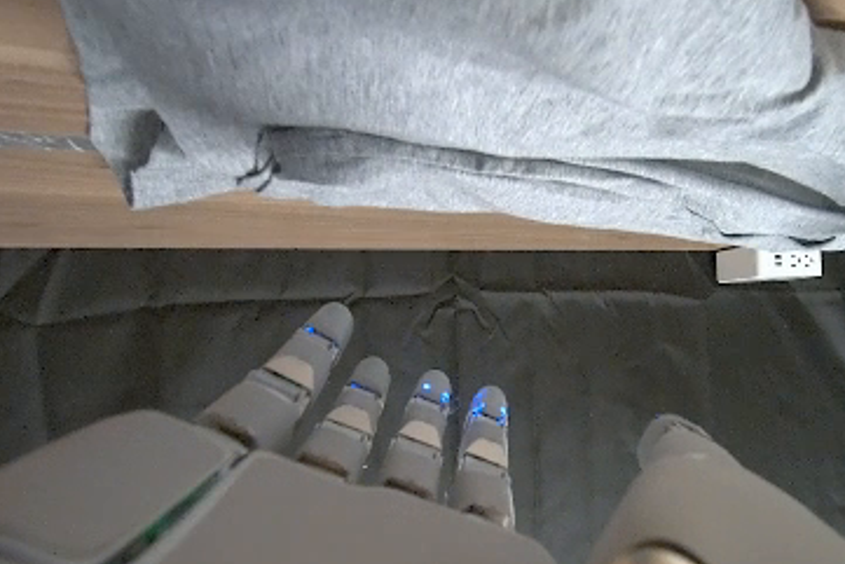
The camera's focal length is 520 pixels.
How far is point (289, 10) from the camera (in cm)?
13.0
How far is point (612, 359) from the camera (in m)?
0.694
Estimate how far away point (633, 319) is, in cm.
71.3
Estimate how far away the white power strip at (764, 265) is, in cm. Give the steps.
Real size ≈ 15.4 cm
Edges: (717, 265), (820, 265)
Size in the image = 820 - 717 = 103 px
Distance from the camera = focal length * real size / size in the image = 520 * 15.4 / 103 = 77.7 cm
